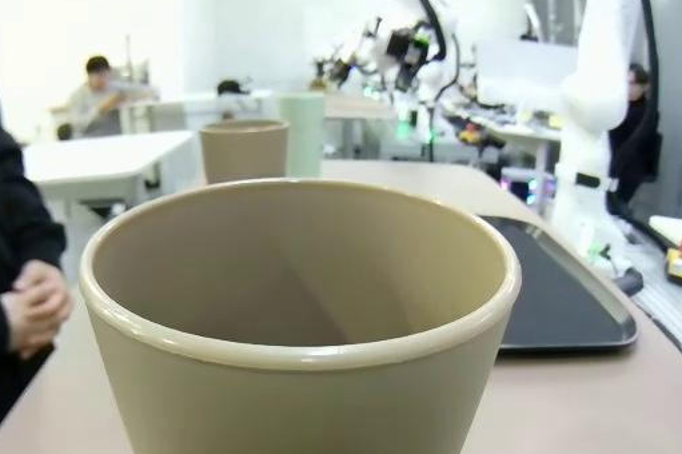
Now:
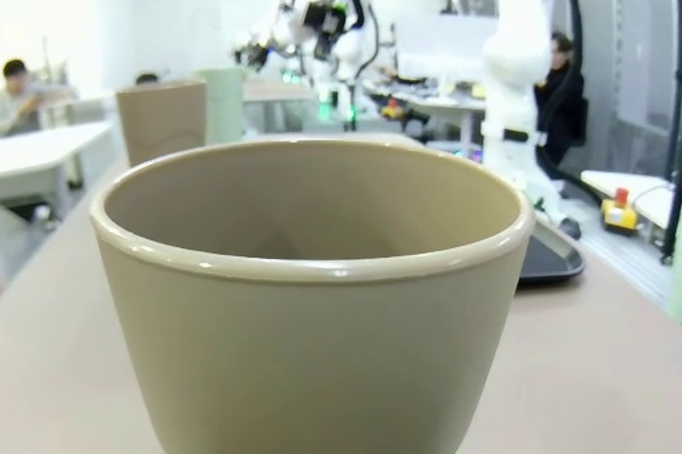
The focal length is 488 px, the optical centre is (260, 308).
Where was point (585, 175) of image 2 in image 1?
[653, 221]
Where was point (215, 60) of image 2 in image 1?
[297, 72]
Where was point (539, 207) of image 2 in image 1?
[605, 254]
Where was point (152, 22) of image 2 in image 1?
[235, 27]
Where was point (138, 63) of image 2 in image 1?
[220, 69]
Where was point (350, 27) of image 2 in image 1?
[432, 57]
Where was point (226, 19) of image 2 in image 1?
[308, 29]
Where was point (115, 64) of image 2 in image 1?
[197, 68]
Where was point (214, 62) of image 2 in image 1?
[295, 71]
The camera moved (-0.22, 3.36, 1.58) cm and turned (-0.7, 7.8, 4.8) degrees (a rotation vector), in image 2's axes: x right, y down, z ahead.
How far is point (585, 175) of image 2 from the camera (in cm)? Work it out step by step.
In image 1: (653, 221)
Lens distortion: too large to triangulate
Depth ≈ 106.1 cm
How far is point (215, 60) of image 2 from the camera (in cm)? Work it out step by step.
In image 1: (297, 72)
Lens distortion: too large to triangulate
Depth ≈ 439.8 cm
